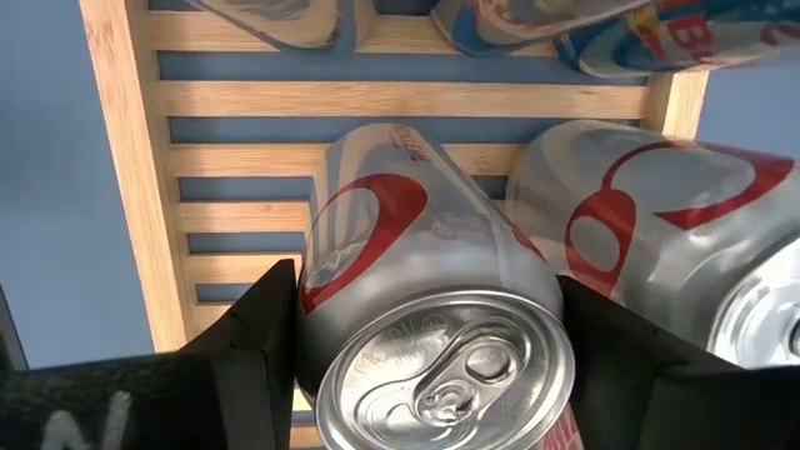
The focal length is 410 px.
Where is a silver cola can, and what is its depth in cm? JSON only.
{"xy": [438, 364], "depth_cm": 7.6}
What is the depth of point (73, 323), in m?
0.209
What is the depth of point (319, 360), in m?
0.074
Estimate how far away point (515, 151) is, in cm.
18.4
